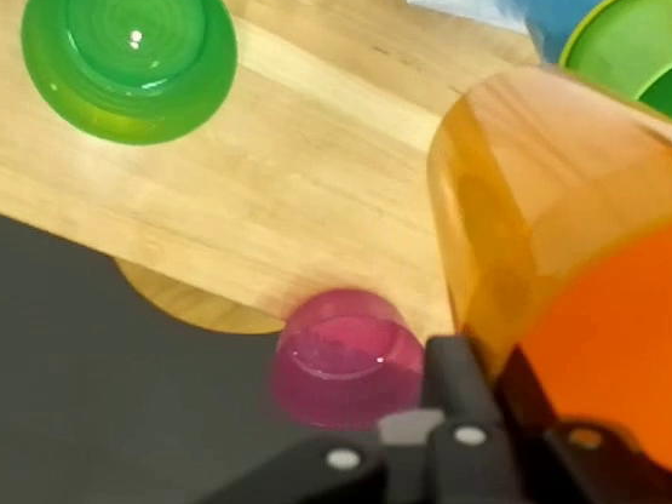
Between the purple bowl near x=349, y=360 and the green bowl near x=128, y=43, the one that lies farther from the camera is the purple bowl.
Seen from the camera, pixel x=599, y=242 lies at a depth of 14.9 cm.
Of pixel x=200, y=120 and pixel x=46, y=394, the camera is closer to pixel x=200, y=120.
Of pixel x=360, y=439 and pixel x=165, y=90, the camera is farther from pixel x=165, y=90.
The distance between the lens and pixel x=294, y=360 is 68.1 cm.
